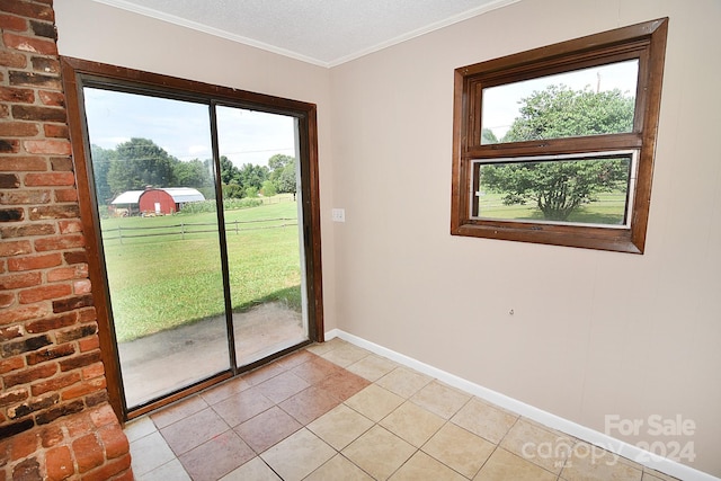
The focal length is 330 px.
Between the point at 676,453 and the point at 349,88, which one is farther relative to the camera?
the point at 349,88

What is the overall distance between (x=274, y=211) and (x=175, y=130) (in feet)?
3.13

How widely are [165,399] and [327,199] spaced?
2010 mm

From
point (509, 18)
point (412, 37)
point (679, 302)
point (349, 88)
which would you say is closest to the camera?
point (679, 302)

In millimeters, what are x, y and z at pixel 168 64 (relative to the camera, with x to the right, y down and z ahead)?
(-1230, -1126, 2141)

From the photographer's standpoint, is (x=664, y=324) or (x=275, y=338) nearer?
(x=664, y=324)

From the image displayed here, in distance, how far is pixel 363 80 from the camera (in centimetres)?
279

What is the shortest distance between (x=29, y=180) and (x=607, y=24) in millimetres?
2725

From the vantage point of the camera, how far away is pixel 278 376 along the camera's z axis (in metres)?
2.71

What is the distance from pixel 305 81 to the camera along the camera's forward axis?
9.46 ft

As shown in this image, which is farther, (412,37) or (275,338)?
(275,338)

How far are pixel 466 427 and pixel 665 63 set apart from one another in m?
2.22

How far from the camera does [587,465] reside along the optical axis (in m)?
1.80

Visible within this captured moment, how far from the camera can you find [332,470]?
180 cm

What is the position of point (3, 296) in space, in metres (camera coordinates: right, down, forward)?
(-1.36, 0.21, 1.27)

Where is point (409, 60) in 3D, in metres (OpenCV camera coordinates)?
(0.36, -1.34, 2.48)

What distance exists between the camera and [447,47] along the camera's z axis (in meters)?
2.28

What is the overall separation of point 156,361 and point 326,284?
4.92 feet

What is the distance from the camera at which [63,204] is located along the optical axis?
138 centimetres

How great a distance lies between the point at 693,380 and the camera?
1658 millimetres

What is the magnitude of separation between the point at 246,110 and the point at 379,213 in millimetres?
1332

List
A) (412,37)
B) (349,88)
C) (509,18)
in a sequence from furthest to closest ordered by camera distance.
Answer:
(349,88)
(412,37)
(509,18)

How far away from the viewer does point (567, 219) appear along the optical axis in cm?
200
